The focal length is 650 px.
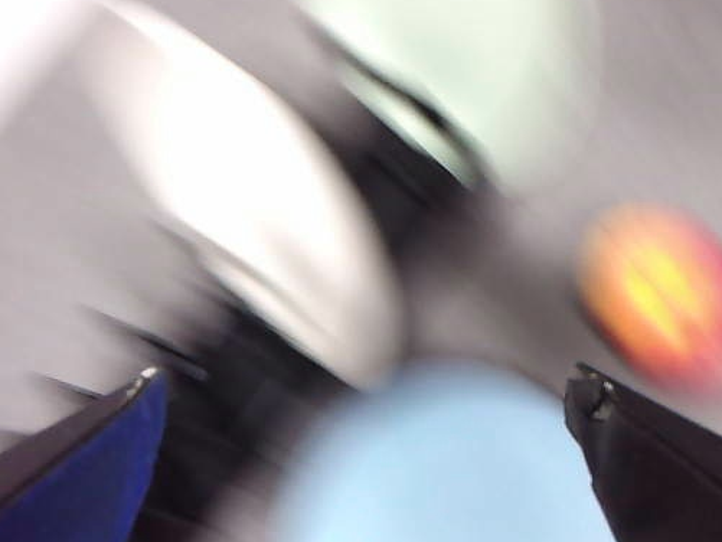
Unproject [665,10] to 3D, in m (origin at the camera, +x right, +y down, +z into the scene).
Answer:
(0.186, -0.159, 0.396)

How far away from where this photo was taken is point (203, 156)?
0.393 meters

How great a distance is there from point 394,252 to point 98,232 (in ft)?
0.860

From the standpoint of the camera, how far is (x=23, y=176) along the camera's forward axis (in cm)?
58.8

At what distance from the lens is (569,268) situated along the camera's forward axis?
374 mm

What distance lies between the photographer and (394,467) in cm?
37.4

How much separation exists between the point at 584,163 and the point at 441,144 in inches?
3.37

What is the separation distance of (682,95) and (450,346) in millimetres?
199

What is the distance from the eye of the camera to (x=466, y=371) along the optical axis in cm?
37.9

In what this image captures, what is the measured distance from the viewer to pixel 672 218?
0.362m

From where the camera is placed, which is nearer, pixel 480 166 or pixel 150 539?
pixel 150 539

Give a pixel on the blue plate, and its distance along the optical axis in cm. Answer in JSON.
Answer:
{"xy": [451, 493], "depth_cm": 35.7}

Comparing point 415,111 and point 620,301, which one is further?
point 415,111

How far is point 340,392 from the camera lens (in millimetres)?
404

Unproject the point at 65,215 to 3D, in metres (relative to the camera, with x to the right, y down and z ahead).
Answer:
(-0.247, -0.047, 0.551)

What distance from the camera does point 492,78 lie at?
36.1 centimetres

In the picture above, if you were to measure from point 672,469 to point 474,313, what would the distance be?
0.306 metres
